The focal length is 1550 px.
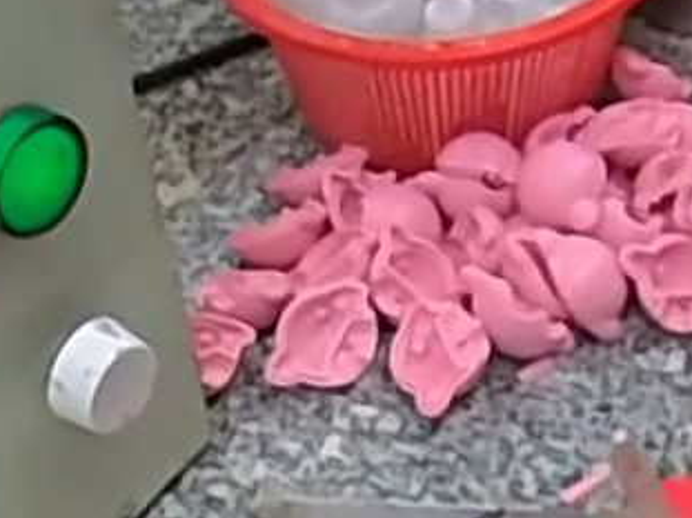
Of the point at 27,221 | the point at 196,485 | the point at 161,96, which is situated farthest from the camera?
the point at 161,96

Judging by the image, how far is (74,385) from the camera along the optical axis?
0.360 metres

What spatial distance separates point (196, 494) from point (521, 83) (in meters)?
0.170

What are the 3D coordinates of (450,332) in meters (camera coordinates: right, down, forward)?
(0.030, 0.021, 0.455)

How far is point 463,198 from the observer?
1.603 ft

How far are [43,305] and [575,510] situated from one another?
0.512 ft

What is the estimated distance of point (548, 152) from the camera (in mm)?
486

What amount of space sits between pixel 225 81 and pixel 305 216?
4.48 inches

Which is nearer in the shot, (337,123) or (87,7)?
(87,7)

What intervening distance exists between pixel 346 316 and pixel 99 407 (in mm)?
117

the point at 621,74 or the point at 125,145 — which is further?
the point at 621,74

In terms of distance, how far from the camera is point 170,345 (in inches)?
16.02

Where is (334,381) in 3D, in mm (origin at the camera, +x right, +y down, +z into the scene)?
(-3, 36, 458)

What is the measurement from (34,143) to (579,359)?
0.202m

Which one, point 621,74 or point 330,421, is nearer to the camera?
point 330,421

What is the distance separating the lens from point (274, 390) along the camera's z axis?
46.2 cm

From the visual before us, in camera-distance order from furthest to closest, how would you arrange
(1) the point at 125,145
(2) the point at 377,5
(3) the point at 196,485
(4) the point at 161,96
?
(4) the point at 161,96
(2) the point at 377,5
(3) the point at 196,485
(1) the point at 125,145

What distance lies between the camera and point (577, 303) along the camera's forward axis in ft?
1.511

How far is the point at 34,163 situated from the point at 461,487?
17.0 cm

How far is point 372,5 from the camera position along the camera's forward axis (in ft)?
1.627

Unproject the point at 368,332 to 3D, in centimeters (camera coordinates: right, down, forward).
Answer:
(0.6, 2.2, 46.1)

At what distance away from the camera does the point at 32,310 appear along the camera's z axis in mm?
364

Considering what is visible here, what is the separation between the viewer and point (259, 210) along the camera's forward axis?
20.78 inches
